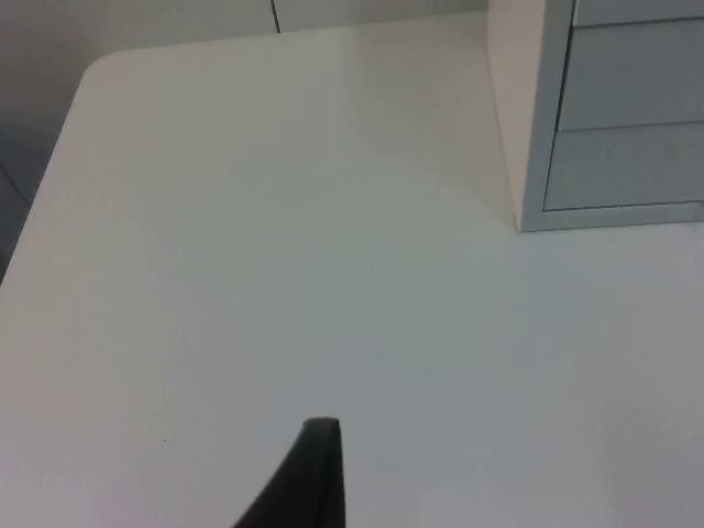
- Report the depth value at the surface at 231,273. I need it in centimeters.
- Approximately 52cm.
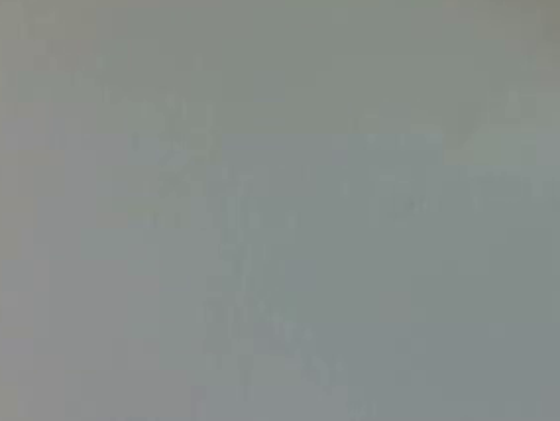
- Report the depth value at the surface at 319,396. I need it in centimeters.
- Approximately 45cm.
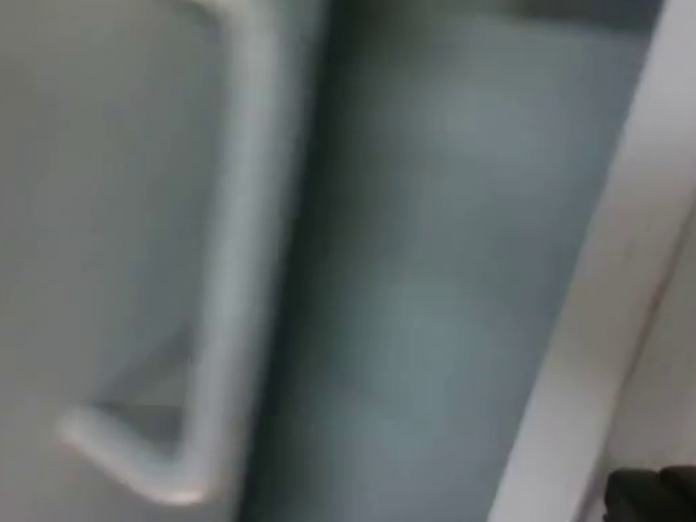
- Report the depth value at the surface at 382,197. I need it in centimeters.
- Approximately 21cm.
